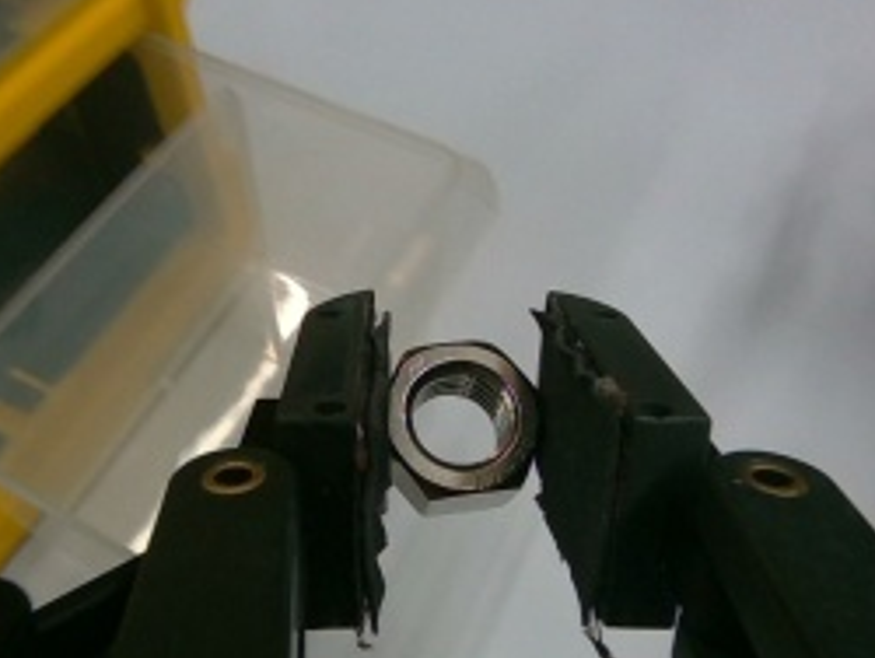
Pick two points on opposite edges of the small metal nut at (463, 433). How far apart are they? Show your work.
True span ≈ 1.9 cm
Endpoints: (463, 344), (463, 509)
Span in pixels = 509 − 344 = 165 px
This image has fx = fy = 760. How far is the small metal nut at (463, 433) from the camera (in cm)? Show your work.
Distance = focal length × true span ÷ span in pixels = 760 × 1.9 ÷ 165 = 8.8 cm
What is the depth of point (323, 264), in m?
0.248
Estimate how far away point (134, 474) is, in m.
0.247
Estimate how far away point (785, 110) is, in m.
0.338
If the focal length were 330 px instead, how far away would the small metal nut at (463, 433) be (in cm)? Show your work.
Distance = focal length × true span ÷ span in pixels = 330 × 1.9 ÷ 165 = 3.8 cm
